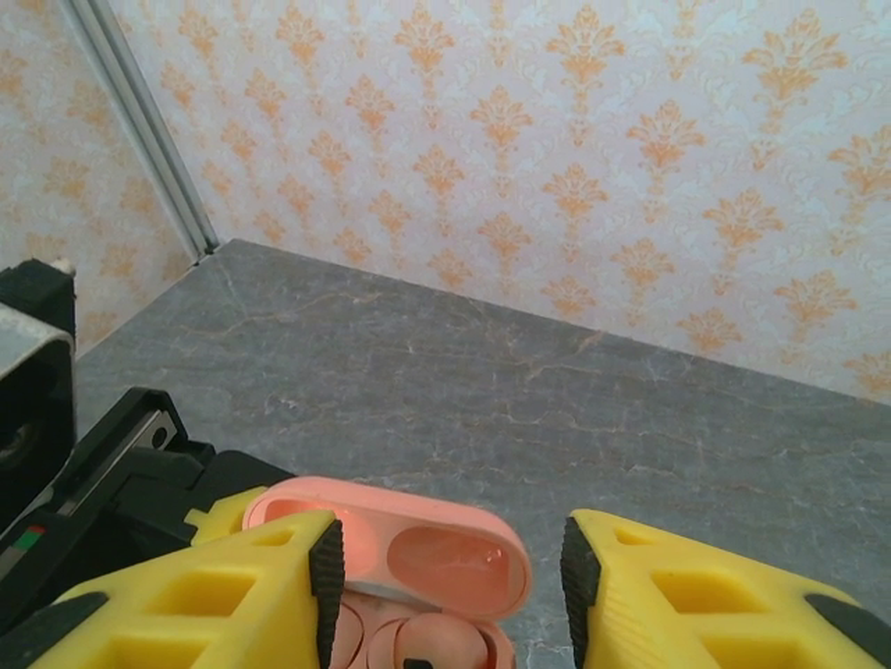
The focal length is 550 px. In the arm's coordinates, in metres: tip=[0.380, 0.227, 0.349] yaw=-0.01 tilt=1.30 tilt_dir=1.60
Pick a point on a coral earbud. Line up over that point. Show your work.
Coral earbud: pixel (432, 640)
Going straight down, the gripper lands at: (468, 600)
Error right in the image ≈ -0.007 m
Error up in the image ≈ -0.007 m
Image right, in the arm's axes = (cos(yaw), sin(yaw)) = (cos(-0.01), sin(-0.01)) = (1.000, -0.010)
Image up, in the arm's axes = (-sin(yaw), cos(yaw)) = (0.010, 1.000)
Move = error right * image right + error up * image up = -0.007 * (1.000, -0.010) + (-0.007) * (0.010, 1.000) = (-0.007, -0.007) m
Target = tip + move = (0.380, 0.227) + (-0.007, -0.007) = (0.373, 0.220) m
Distance to move = sqrt((-0.007)^2 + (-0.007)^2) = 0.010 m
Lined up before the move (within 0.02 m)? 0.010 < 0.02, so yes
